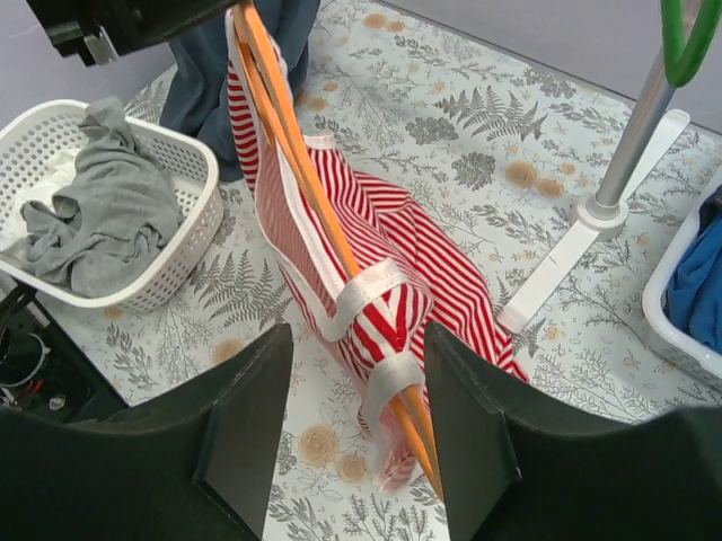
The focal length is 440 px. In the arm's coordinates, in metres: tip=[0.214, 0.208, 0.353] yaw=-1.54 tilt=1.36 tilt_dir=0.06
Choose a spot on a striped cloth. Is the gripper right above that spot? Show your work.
Striped cloth: pixel (359, 340)
Going straight down, the gripper lands at: (368, 358)
Gap right in the image ≈ -0.004 m
Gap up in the image ≈ 0.007 m
Image right, in the arm's axes = (cos(yaw), sin(yaw)) = (cos(-1.54), sin(-1.54)) = (0.031, -1.000)
Image up, in the arm's axes = (-sin(yaw), cos(yaw)) = (1.000, 0.031)
Move = gap right × image right + gap up × image up = -0.004 × (0.031, -1.000) + 0.007 × (1.000, 0.031) = (0.007, 0.004) m
Goal = tip + move = (0.214, 0.208) + (0.007, 0.004) = (0.221, 0.212) m
Length of the move = √(0.007² + 0.004²) = 0.008 m
Lined up (within 0.02 m)? 0.008 < 0.02, so yes
